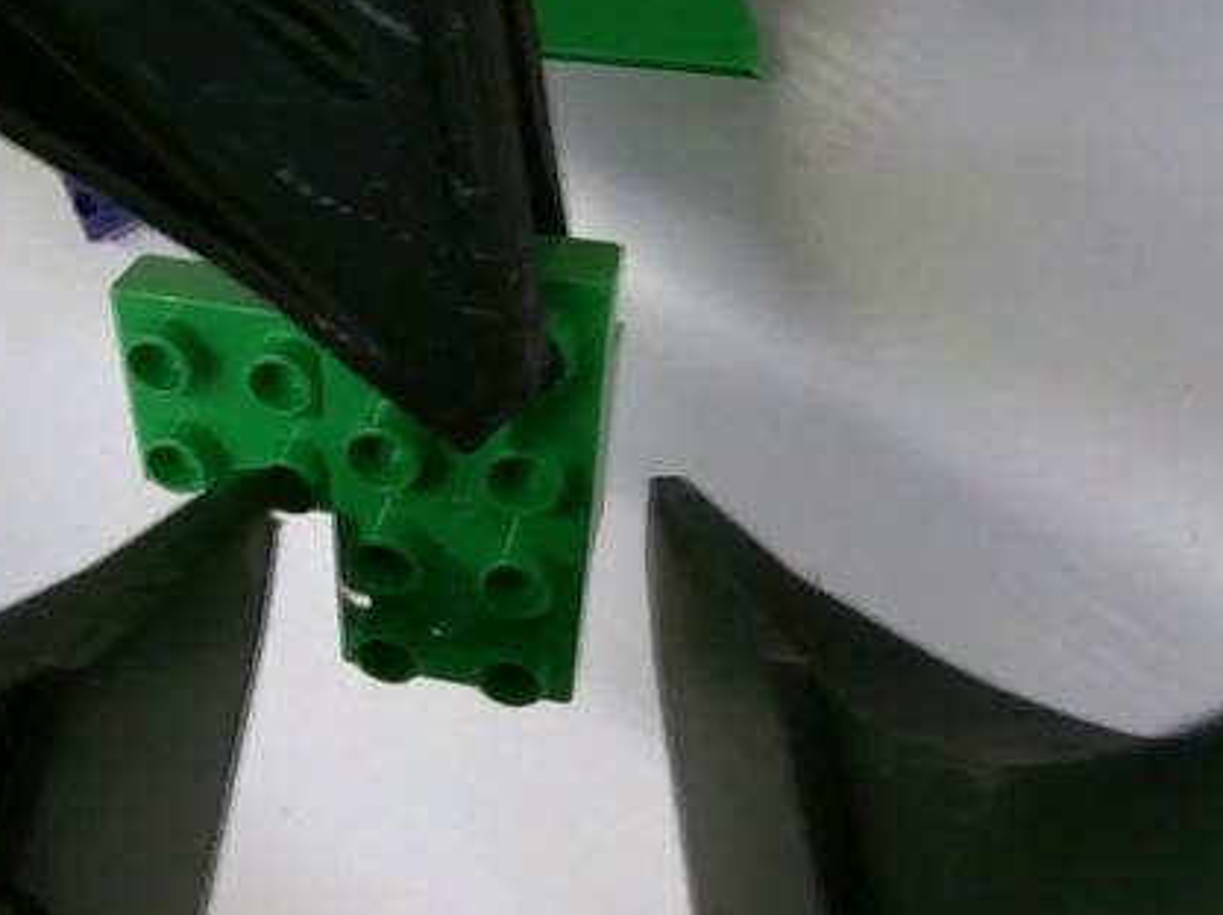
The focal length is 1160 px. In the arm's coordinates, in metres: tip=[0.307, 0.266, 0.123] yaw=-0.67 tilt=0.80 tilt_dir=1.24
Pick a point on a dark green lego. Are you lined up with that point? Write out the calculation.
Dark green lego: pixel (464, 549)
Going straight down, the gripper lands at: (455, 500)
Gap right in the image ≈ 0.005 m
Gap up in the image ≈ -0.002 m
Image right, in the arm's axes = (cos(yaw), sin(yaw)) = (cos(-0.67), sin(-0.67)) = (0.784, -0.621)
Image up, in the arm's axes = (-sin(yaw), cos(yaw)) = (0.621, 0.784)
Move = gap right · image right + gap up · image up = 0.005 · (0.784, -0.621) + (-0.002) · (0.621, 0.784) = (0.003, -0.005) m
Target = tip + move = (0.307, 0.266) + (0.003, -0.005) = (0.310, 0.261) m
Length of the move = √(0.003² + (-0.005)²) = 0.006 m
Lined up (within 0.02 m)? 0.006 < 0.02, so yes
